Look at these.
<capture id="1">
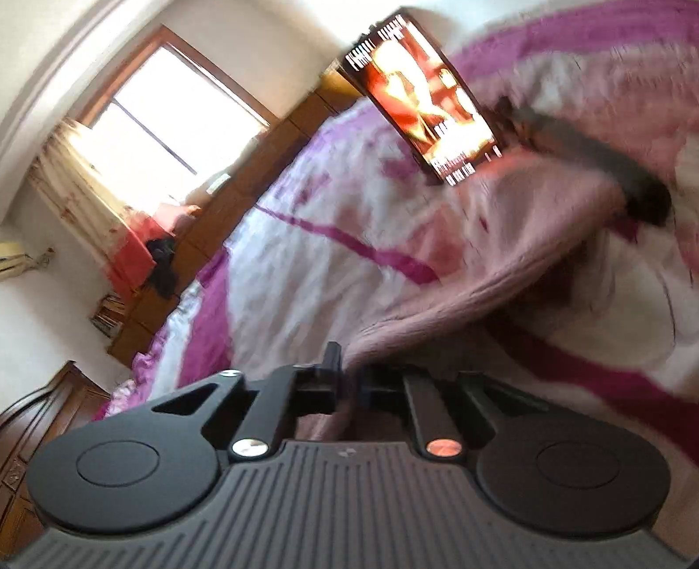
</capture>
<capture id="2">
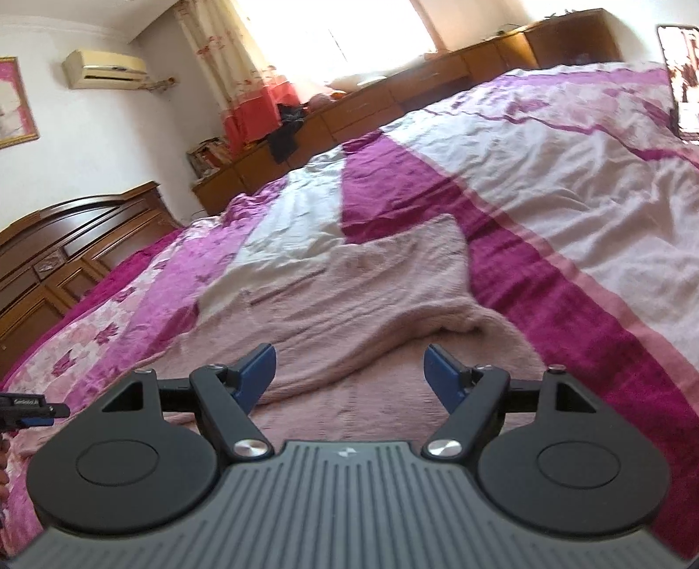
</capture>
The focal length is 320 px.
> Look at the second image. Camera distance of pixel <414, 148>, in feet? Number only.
2.4
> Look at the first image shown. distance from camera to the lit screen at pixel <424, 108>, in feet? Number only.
0.8
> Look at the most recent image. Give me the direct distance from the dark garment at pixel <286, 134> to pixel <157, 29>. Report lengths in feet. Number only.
6.2
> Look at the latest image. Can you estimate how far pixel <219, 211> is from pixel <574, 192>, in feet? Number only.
8.5
